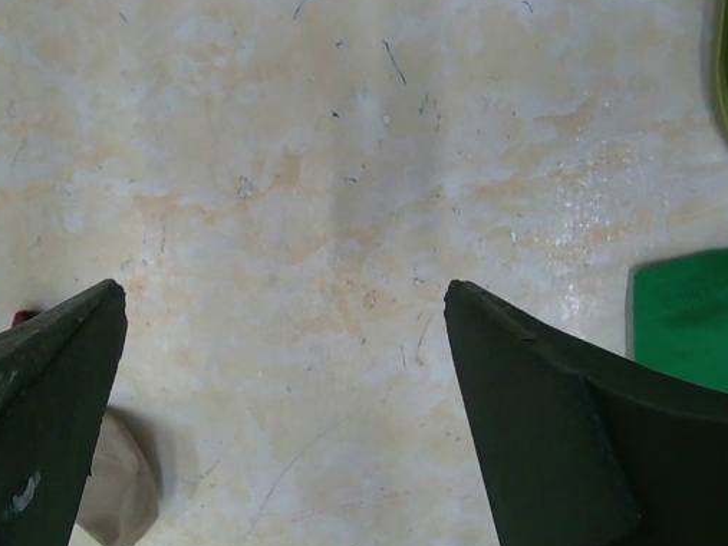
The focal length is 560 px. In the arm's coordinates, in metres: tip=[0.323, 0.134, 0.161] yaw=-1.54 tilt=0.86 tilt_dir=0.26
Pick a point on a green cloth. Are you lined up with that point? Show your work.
Green cloth: pixel (697, 303)
Where the gripper would land, going straight down: (364, 243)
Gap right in the image ≈ 0.147 m
Gap up in the image ≈ -0.022 m
Image right, in the arm's axes = (cos(yaw), sin(yaw)) = (cos(-1.54), sin(-1.54)) = (0.031, -1.000)
Image up, in the arm's axes = (-sin(yaw), cos(yaw)) = (1.000, 0.031)
Move = gap right × image right + gap up × image up = 0.147 × (0.031, -1.000) + (-0.022) × (1.000, 0.031) = (-0.017, -0.148) m
Goal = tip + move = (0.323, 0.134) + (-0.017, -0.148) = (0.306, -0.014) m
Length of the move = √((-0.017)² + (-0.148)²) = 0.149 m
Lined up (within 0.02 m)? 0.149 ≥ 0.02, so no
